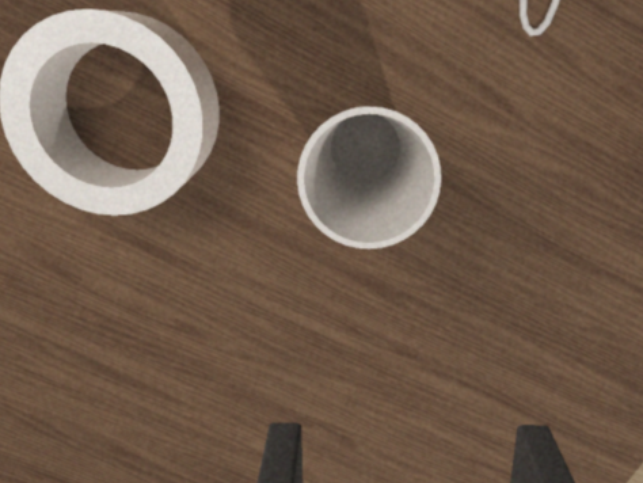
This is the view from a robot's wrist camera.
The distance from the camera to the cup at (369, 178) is 41 cm.
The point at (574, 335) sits 44 cm from the camera.
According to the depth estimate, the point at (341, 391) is 46 cm from the camera.
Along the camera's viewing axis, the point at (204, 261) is 44 cm out.
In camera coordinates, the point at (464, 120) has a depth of 40 cm.
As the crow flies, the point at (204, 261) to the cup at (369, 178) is 12 cm.
